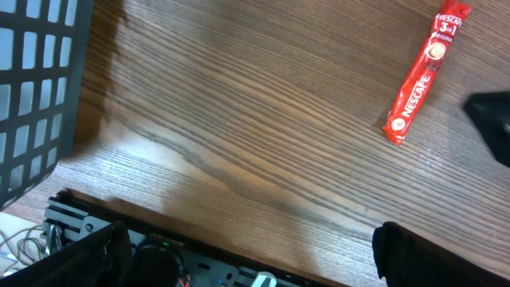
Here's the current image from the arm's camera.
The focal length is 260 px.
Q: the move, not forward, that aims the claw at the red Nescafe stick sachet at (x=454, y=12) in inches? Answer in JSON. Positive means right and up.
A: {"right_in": 8.0, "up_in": 3.1}
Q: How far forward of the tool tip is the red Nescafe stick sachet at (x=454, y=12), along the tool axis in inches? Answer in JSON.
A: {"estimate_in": 8.7}
